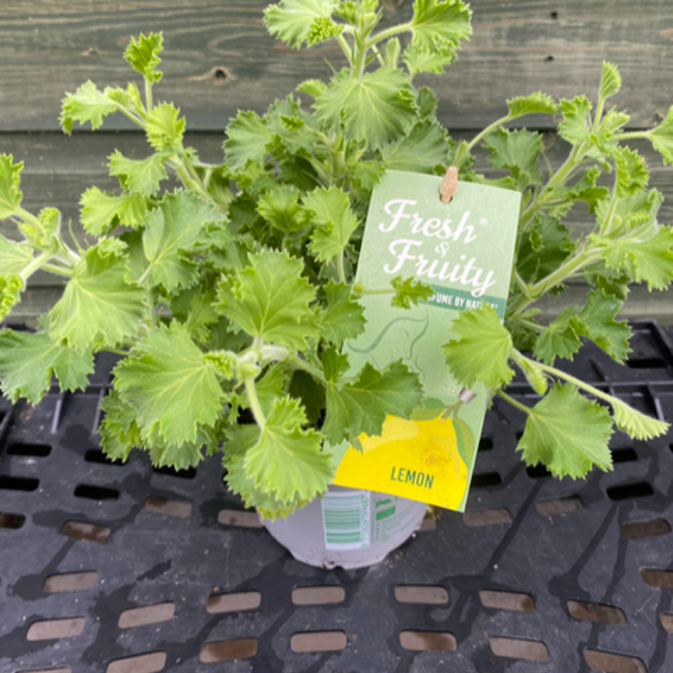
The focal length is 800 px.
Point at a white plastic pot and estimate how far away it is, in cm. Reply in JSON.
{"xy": [348, 528], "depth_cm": 52.7}
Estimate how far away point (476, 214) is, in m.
0.467
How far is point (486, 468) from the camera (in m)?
0.616
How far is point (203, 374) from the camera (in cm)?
41.2
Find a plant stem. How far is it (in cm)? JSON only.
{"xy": [553, 279], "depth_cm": 48.5}
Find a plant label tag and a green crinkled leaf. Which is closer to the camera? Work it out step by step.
Plant label tag: at (423, 328), depth ≈ 46.9 cm
Green crinkled leaf: at (169, 386), depth ≈ 41.2 cm
Depths: 41.2 < 46.9
Answer: green crinkled leaf
